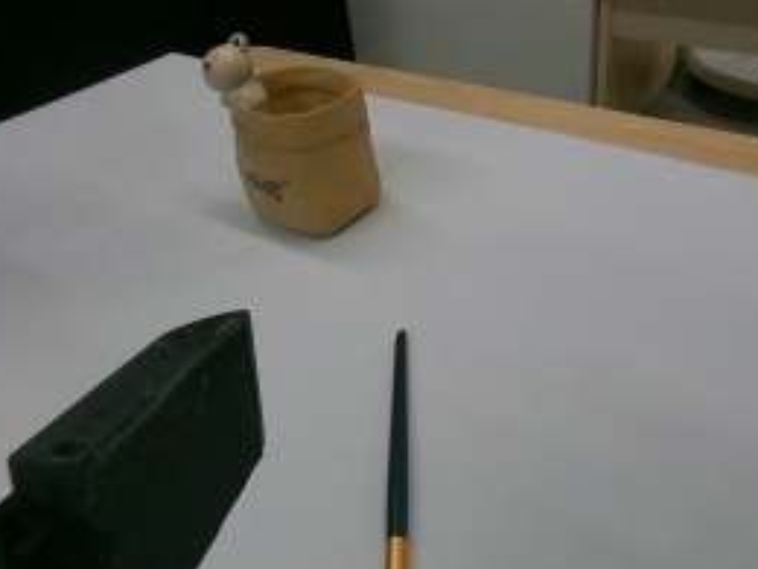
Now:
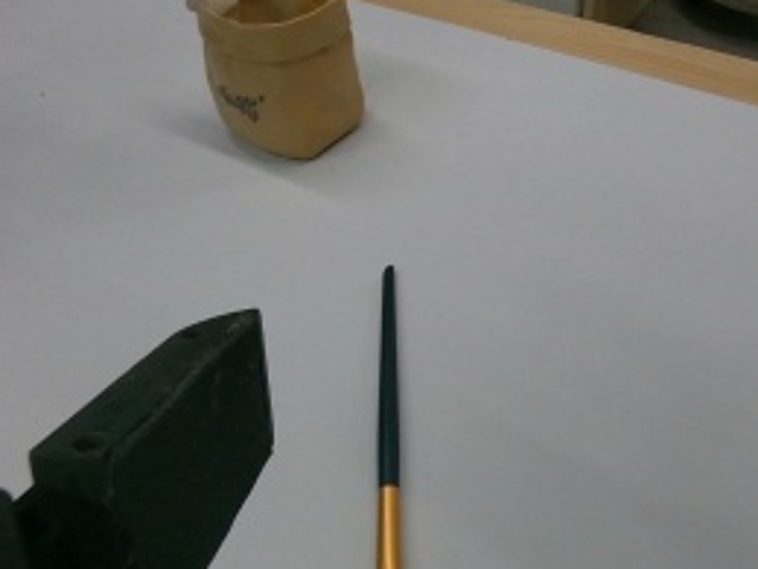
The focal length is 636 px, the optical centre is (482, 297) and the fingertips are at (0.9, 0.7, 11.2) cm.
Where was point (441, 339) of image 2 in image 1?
[451, 399]
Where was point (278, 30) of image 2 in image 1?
[301, 120]
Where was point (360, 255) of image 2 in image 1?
[374, 321]
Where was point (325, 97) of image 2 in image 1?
[343, 179]
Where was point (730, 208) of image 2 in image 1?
[732, 270]
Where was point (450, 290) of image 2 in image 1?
[461, 352]
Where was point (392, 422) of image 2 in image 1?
[402, 474]
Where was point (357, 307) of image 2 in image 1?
[368, 370]
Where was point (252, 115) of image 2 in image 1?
[277, 197]
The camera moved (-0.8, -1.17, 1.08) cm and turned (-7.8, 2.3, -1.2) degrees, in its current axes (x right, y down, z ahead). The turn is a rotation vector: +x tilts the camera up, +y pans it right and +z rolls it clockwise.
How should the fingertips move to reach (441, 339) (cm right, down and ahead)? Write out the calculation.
Same point in image 1: (451, 399)
Lens distortion: small
With the camera's turn undone = (451, 399) rotated by (7.8, -2.3, 1.2) degrees = (425, 311)
Shift in y = 311 - 339 = -28 px
Pixels from centre = 311 - 297 = 14 px
Depth = (focal length · move down - pixels from centre · move ahead) / shift = (636 · (-1.17) - 14 · 1.08) / (-28) = (-744.12 - 15.12) / (-28) = -759.24 / (-28) = 27.1 cm
Right of the camera = (x - centre x) · depth / focal length = (441 - 482) · 27.1 / 636 = -1.7 cm
Down from the camera = (y - centre y) · depth / focal length = (339 - 297) · 27.1 / 636 = 1.8 cm
Offset = (right, down, depth) - fingertips = (-1.7, 1.8, 27.1) - (0.9, 0.7, 11.2) = (-2.6, 1.1, 15.9) cm
Between the fingers? no
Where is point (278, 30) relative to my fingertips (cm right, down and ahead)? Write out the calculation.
Same point in image 1: (301, 120)
Lens distortion: small
With the camera's turn undone = (301, 120) rotated by (7.8, -2.3, 1.2) degrees = (268, 15)
Shift in y = 15 - 30 = -15 px
Pixels from centre = 15 - 297 = -282 px
Depth = (focal length · move down - pixels from centre · move ahead) / shift = (636 · (-1.17) - (-282) · 1.08) / (-15) = (-744.12 - (-304.56)) / (-15) = -439.56 / (-15) = 29.3 cm
Right of the camera = (x - centre x) · depth / focal length = (278 - 482) · 29.3 / 636 = -9.4 cm
Down from the camera = (y - centre y) · depth / focal length = (30 - 297) · 29.3 / 636 = -12.3 cm
Offset = (right, down, depth) - fingertips = (-9.4, -12.3, 29.3) - (0.9, 0.7, 11.2) = (-10.3, -13.0, 18.1) cm
Between the fingers? no
